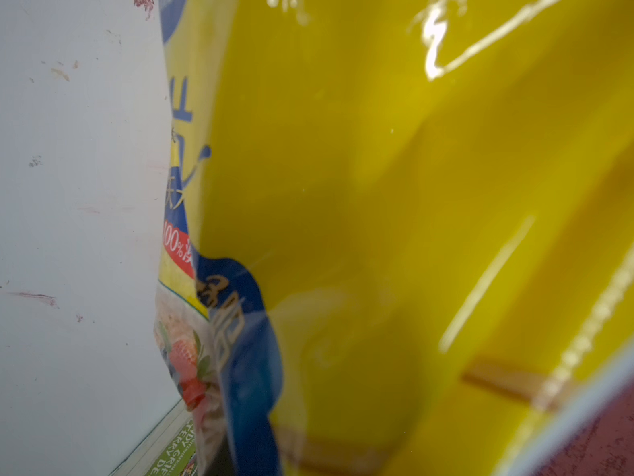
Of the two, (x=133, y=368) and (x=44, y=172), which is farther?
(x=133, y=368)

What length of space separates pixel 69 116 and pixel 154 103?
0.061m

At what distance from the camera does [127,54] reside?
0.629 ft

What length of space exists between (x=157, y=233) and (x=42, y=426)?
0.187m

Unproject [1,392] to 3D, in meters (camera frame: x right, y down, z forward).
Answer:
(-0.252, 0.115, 0.188)

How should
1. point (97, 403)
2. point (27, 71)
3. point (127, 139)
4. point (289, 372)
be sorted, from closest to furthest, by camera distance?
point (289, 372)
point (27, 71)
point (127, 139)
point (97, 403)

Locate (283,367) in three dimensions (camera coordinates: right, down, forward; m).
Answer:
(-0.012, 0.040, 0.091)

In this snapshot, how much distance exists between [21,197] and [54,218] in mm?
23

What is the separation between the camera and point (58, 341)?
0.679 feet

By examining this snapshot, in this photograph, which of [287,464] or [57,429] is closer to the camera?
[287,464]

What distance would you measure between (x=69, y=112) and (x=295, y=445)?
246 millimetres

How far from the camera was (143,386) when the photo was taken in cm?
27.3

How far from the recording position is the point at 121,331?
9.52 inches

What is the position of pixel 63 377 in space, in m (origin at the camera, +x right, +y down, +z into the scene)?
(-0.226, 0.116, 0.217)

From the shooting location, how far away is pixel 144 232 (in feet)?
0.767

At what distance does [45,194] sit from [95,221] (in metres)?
0.036

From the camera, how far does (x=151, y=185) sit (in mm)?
228

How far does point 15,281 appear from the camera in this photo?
17.8 cm

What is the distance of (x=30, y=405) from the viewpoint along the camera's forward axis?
0.671 ft

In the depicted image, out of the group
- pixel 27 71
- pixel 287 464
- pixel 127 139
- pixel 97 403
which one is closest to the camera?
pixel 287 464

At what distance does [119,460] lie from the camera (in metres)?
0.276

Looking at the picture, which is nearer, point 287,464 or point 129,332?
point 287,464

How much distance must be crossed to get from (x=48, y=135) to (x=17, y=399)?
0.666 ft
